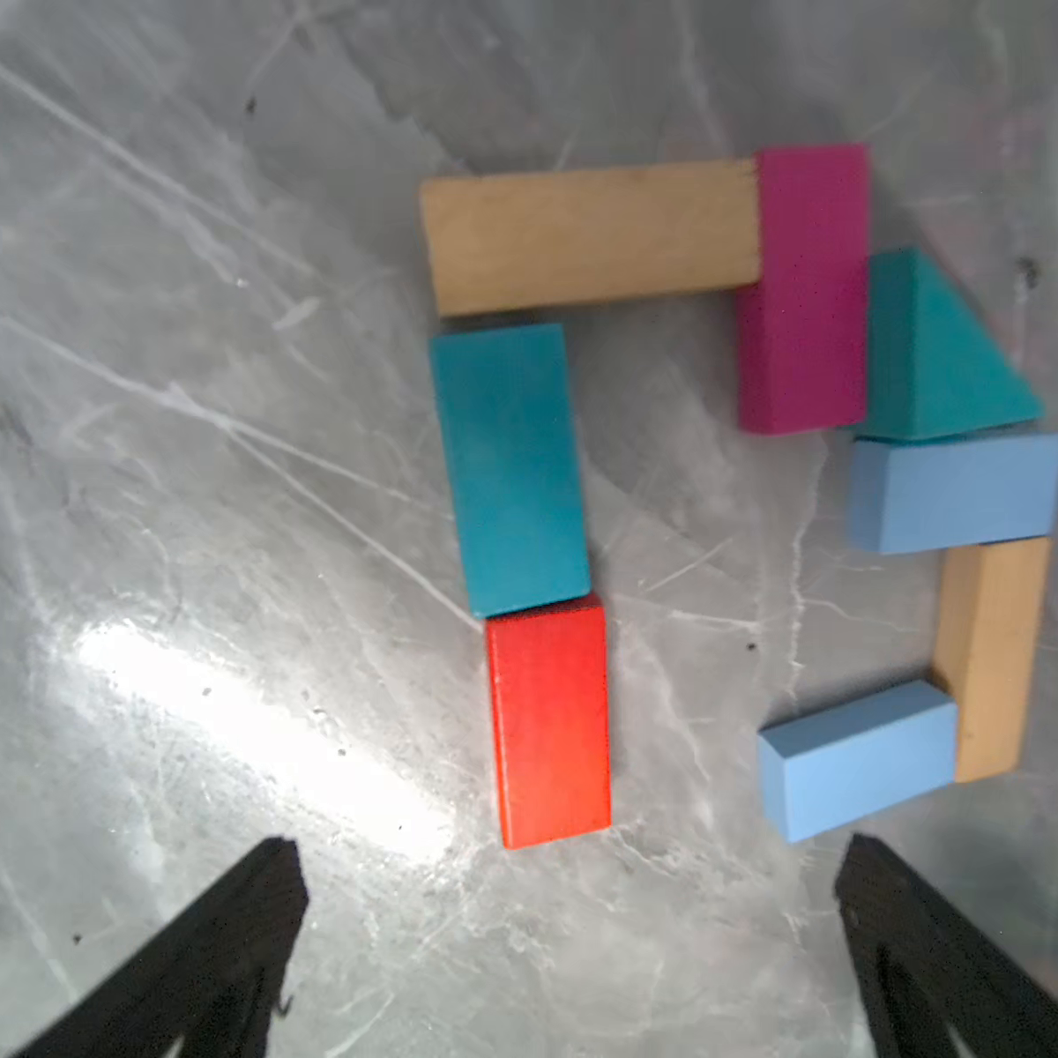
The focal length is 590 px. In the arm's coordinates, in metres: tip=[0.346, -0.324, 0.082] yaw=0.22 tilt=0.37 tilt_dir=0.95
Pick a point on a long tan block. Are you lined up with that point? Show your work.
Long tan block: pixel (535, 240)
Where the gripper would land: (526, 698)
Offset right in the image ~ 0.005 m
Offset up in the image ~ 0.099 m
Image right, in the arm's axes = (cos(yaw), sin(yaw)) = (cos(0.22), sin(0.22)) = (0.976, 0.218)
Image up, in the arm's axes = (-sin(yaw), cos(yaw)) = (-0.218, 0.976)
Move = offset right * image right + offset up * image up = 0.005 * (0.976, 0.218) + 0.099 * (-0.218, 0.976) = (-0.017, 0.098) m
Goal = tip + move = (0.346, -0.324) + (-0.017, 0.098) = (0.329, -0.226) m
Length of the move = sqrt((-0.017)**2 + 0.098**2) = 0.099 m
Lined up (within 0.02 m)? 0.099 >= 0.02, so no
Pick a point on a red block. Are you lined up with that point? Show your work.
Red block: pixel (547, 648)
Where the gripper would land: (526, 698)
Offset right in the image ~ 0.006 m
Offset up in the image ~ 0.012 m
Image right, in the arm's axes = (cos(yaw), sin(yaw)) = (cos(0.22), sin(0.22)) = (0.976, 0.218)
Image up, in the arm's axes = (-sin(yaw), cos(yaw)) = (-0.218, 0.976)
Move = offset right * image right + offset up * image up = 0.006 * (0.976, 0.218) + 0.012 * (-0.218, 0.976) = (0.003, 0.013) m
Goal = tip + move = (0.346, -0.324) + (0.003, 0.013) = (0.349, -0.311) m
Length of the move = sqrt(0.003**2 + 0.013**2) = 0.013 m
Lined up (within 0.02 m)? 0.013 < 0.02, so yes
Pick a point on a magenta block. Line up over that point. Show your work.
Magenta block: pixel (806, 306)
Where the gripper would land: (526, 698)
Offset right in the image ~ 0.070 m
Offset up in the image ~ 0.089 m
Image right, in the arm's axes = (cos(yaw), sin(yaw)) = (cos(0.22), sin(0.22)) = (0.976, 0.218)
Image up, in the arm's axes = (-sin(yaw), cos(yaw)) = (-0.218, 0.976)
Move = offset right * image right + offset up * image up = 0.070 * (0.976, 0.218) + 0.089 * (-0.218, 0.976) = (0.049, 0.102) m
Goal = tip + move = (0.346, -0.324) + (0.049, 0.102) = (0.395, -0.222) m
Length of the move = sqrt(0.049**2 + 0.102**2) = 0.113 m
Lined up already (within 0.02 m)? 0.113 >= 0.02, so no
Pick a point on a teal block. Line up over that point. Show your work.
Teal block: pixel (500, 372)
Where the gripper would land: (526, 698)
Offset right in the image ~ -0.004 m
Offset up in the image ~ 0.074 m
Image right, in the arm's axes = (cos(yaw), sin(yaw)) = (cos(0.22), sin(0.22)) = (0.976, 0.218)
Image up, in the arm's axes = (-sin(yaw), cos(yaw)) = (-0.218, 0.976)
Move = offset right * image right + offset up * image up = -0.004 * (0.976, 0.218) + 0.074 * (-0.218, 0.976) = (-0.020, 0.071) m
Goal = tip + move = (0.346, -0.324) + (-0.020, 0.071) = (0.326, -0.253) m
Length of the move = sqrt((-0.020)**2 + 0.071**2) = 0.074 m
Lined up already (within 0.02 m)? 0.074 >= 0.02, so no
